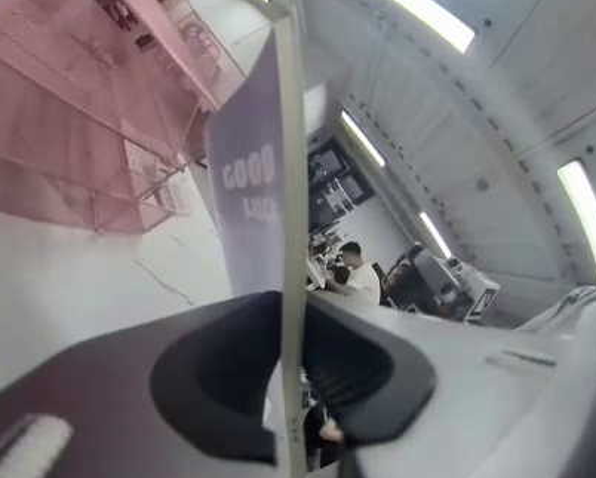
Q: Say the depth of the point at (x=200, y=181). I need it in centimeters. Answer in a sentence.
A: In camera coordinates, the point at (x=200, y=181) has a depth of 271.4 cm.
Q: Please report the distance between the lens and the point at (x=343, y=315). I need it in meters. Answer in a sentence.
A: The point at (x=343, y=315) appears at a camera distance of 0.093 m.
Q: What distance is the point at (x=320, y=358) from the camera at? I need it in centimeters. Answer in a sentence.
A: Along the camera's viewing axis, the point at (x=320, y=358) is 10.1 cm out.
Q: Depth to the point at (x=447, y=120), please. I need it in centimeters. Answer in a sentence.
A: The point at (x=447, y=120) appears at a camera distance of 205.9 cm.
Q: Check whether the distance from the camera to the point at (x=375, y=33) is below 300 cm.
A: Yes.
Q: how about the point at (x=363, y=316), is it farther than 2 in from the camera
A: Yes.
